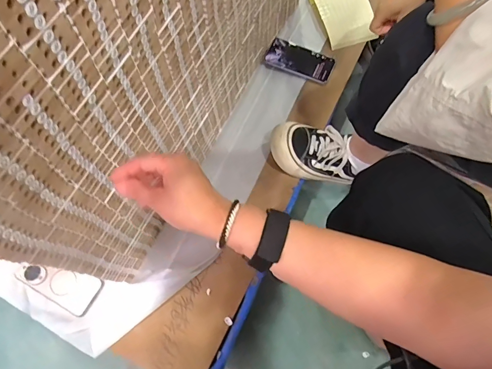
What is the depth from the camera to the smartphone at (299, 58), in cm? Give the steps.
Opposite edges: (267, 50), (330, 73)
Physical size across the view ~ 16.6 cm
Size in the image = sqrt((330 - 267)**2 + (73 - 50)**2) = 67 px
Focal length ~ 360 px
Depth = focal length * physical size / size in the image = 360 * 16.6 / 67 = 89.2 cm
